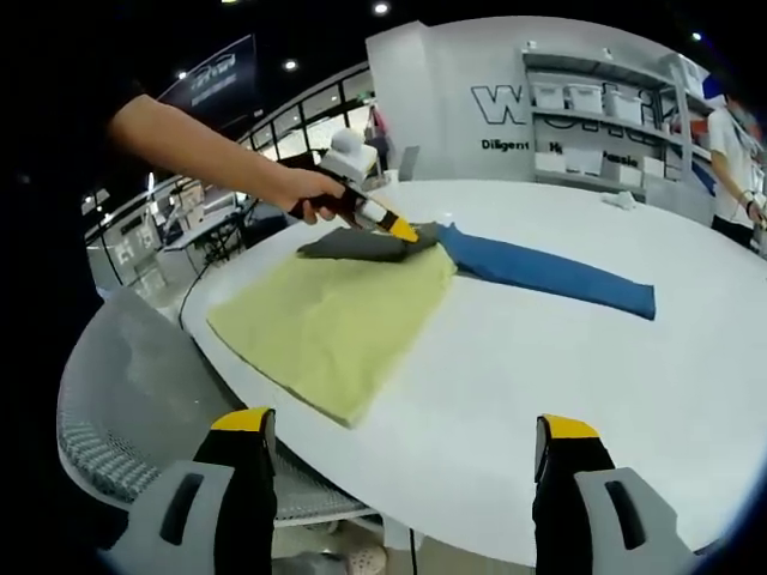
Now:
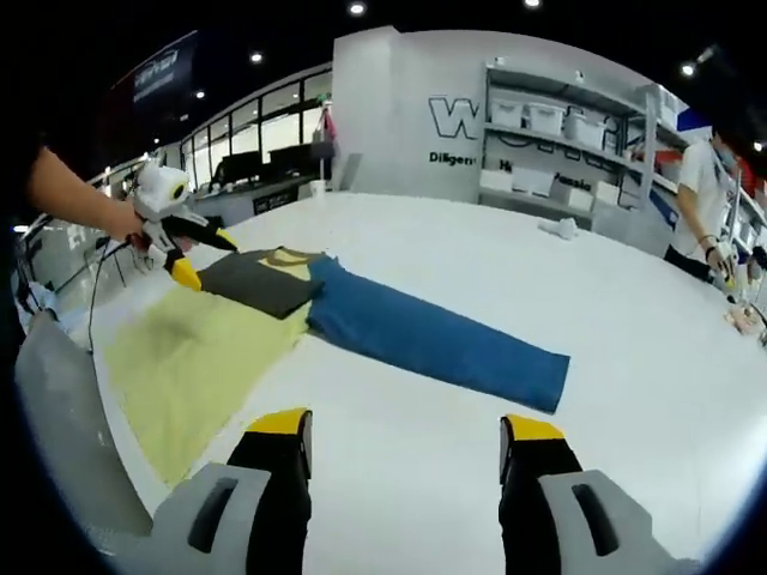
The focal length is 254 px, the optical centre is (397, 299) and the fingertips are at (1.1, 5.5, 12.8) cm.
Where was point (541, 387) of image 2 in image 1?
[640, 303]
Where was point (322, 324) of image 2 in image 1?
[470, 266]
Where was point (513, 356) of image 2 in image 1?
[618, 285]
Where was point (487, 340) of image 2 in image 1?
[599, 276]
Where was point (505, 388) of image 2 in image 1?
[619, 303]
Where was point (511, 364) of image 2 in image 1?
[618, 289]
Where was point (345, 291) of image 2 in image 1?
[476, 246]
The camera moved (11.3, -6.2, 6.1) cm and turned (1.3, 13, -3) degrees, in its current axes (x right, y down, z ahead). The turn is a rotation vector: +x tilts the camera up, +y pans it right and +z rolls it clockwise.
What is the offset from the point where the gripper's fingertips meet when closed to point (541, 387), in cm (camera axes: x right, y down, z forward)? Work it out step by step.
In image 1: (640, 303)
Lens distortion: too large to triangulate
Depth by eye ~ 21.3 cm
Right of the camera ~ 14.3 cm
Down from the camera ~ 8.8 cm
From the fingertips = (right, down, depth) - fingertips = (14.3, 8.8, 21.3) - (1.1, 5.5, 12.8) = (13.2, 3.3, 8.5) cm
Would closing now pinch that exact spot? no
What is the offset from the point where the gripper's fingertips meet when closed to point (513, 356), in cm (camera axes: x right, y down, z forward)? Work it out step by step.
In image 1: (618, 285)
Lens distortion: too large to triangulate
Depth by eye ~ 25.1 cm
Right of the camera ~ 12.6 cm
Down from the camera ~ 6.2 cm
From the fingertips = (right, down, depth) - fingertips = (12.6, 6.2, 25.1) - (1.1, 5.5, 12.8) = (11.5, 0.7, 12.3) cm
Would closing now pinch that exact spot? no
